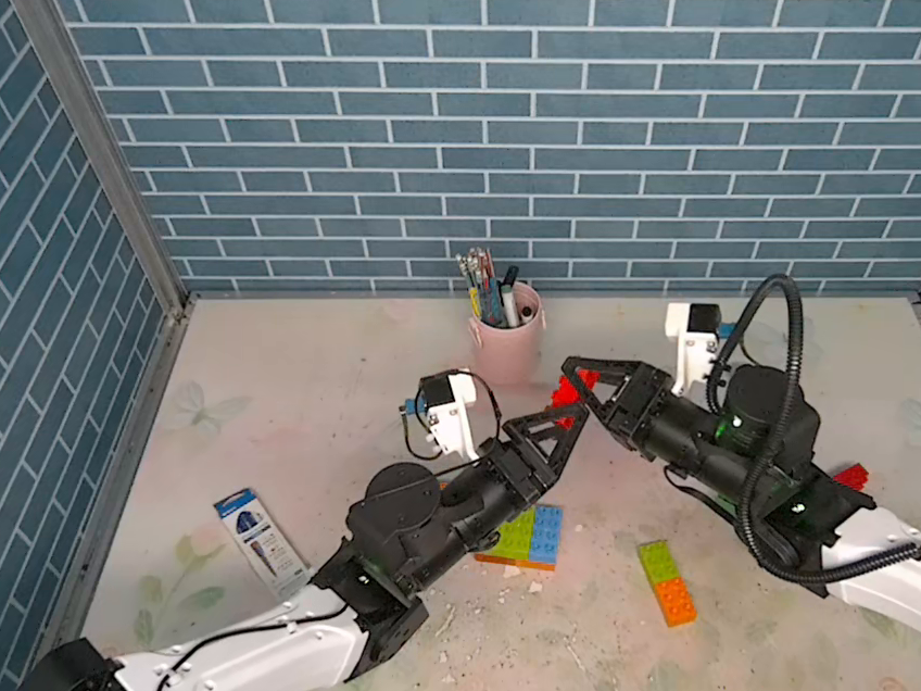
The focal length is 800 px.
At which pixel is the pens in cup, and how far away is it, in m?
(490, 298), 1.036 m
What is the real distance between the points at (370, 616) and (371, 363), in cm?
59.1
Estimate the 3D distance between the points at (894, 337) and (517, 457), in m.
0.789
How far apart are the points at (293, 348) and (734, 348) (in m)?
0.703
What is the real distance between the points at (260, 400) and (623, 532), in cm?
53.0
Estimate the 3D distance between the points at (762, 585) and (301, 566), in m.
0.541
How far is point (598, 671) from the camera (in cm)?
87.5
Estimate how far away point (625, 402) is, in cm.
68.7
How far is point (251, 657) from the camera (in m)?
0.519
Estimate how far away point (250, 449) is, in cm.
106.6
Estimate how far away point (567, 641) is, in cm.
89.7
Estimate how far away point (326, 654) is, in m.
0.569
